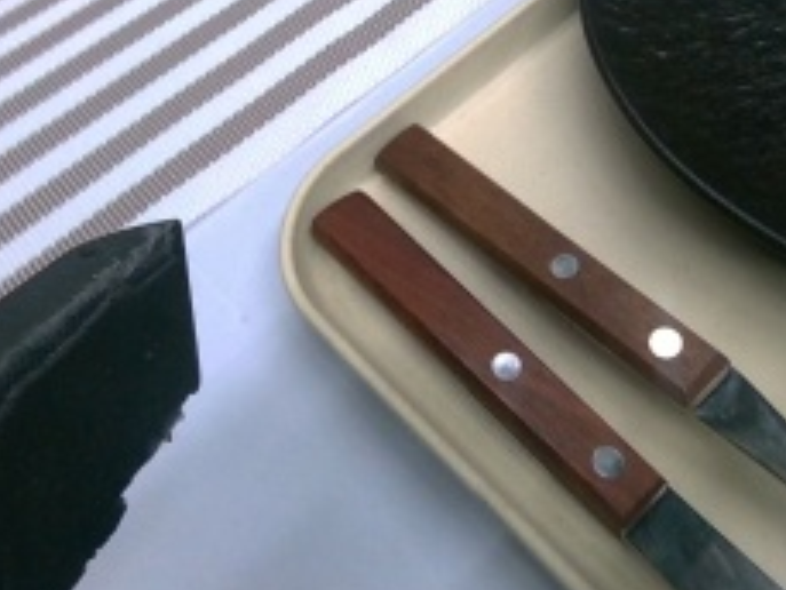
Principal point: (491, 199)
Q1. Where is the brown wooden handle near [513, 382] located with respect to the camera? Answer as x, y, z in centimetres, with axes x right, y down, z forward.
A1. (0.4, 3.7, 15.0)

